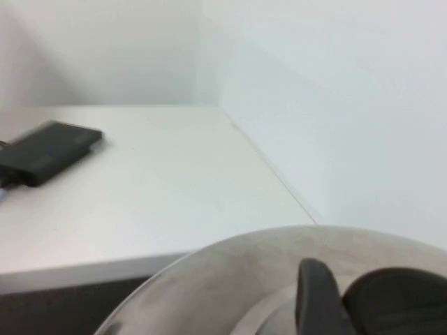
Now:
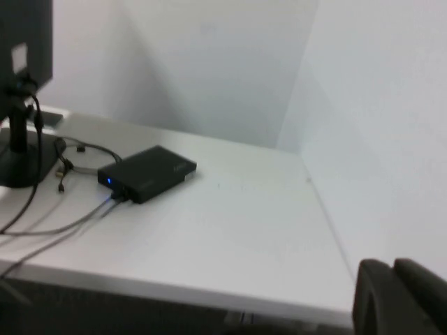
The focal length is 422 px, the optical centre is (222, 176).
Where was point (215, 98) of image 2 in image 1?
[111, 61]
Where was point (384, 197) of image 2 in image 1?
[313, 111]
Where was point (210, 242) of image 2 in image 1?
[133, 209]
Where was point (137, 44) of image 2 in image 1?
[3, 14]
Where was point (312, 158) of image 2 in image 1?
[231, 102]
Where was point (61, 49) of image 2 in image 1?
out of view
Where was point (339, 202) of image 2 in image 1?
[268, 136]
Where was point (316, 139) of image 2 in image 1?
[230, 80]
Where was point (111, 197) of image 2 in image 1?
[0, 187]
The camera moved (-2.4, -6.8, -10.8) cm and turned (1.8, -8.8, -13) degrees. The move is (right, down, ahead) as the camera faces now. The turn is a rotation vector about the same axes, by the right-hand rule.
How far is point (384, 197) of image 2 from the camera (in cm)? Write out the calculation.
In image 1: (313, 111)
Lens distortion: small
Without the rotation = (313, 111) rotated by (-1.8, 8.8, 13) degrees = (394, 152)
Parallax in y = 152 - 197 = -45 px
Pixels from centre = 152 - 176 = -24 px
Depth = (focal length * move down - pixels from centre * move ahead) / parallax = (422 * (-6.8) - (-24) * (-10.8)) / (-45) = (-2869.6 - 259.2) / (-45) = -3128.8 / (-45) = 69.5 cm
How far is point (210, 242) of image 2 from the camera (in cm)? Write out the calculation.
In image 1: (133, 209)
Lens distortion: small
Without the rotation = (133, 209) rotated by (-1.8, 8.8, 13) degrees = (192, 208)
Parallax in y = 208 - 242 = -34 px
Pixels from centre = 208 - 176 = 32 px
Depth = (focal length * move down - pixels from centre * move ahead) / parallax = (422 * (-6.8) - 32 * (-10.8)) / (-34) = (-2869.6 - (-345.6)) / (-34) = -2524 / (-34) = 74.2 cm
